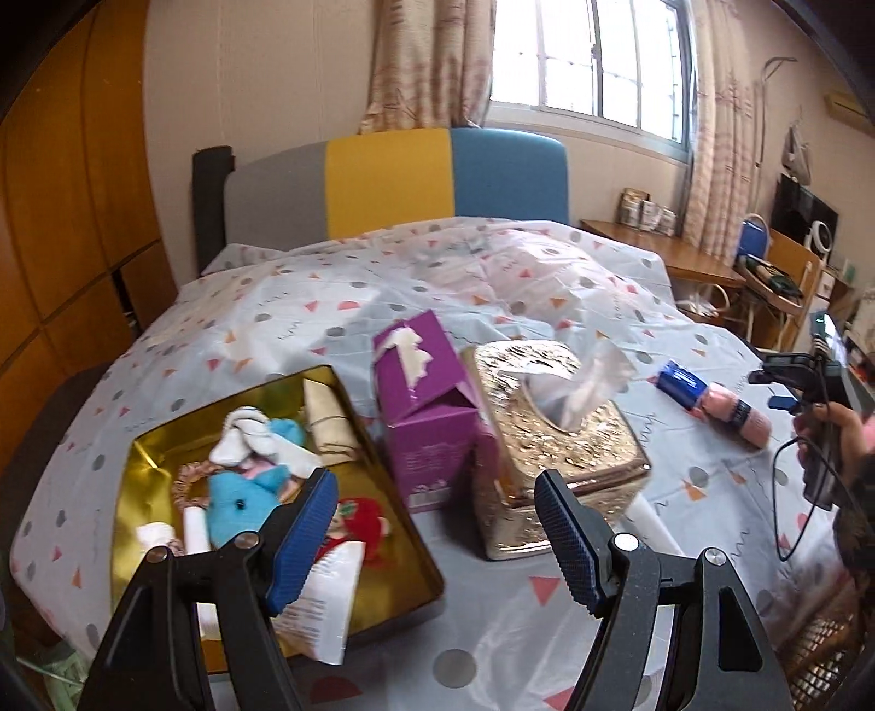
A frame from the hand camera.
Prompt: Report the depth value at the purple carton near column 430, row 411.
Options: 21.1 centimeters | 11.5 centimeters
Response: 21.1 centimeters

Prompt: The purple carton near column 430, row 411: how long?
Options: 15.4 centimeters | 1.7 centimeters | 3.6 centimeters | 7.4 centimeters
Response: 15.4 centimeters

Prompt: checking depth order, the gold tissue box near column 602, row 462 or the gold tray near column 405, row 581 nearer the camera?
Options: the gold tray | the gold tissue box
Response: the gold tissue box

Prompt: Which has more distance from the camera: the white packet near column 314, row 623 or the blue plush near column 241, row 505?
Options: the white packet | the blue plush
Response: the blue plush

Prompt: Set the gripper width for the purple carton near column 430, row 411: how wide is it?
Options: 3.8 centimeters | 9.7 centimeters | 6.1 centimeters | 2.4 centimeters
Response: 6.1 centimeters

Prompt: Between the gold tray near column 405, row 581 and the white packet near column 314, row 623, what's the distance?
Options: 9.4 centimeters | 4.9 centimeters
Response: 9.4 centimeters

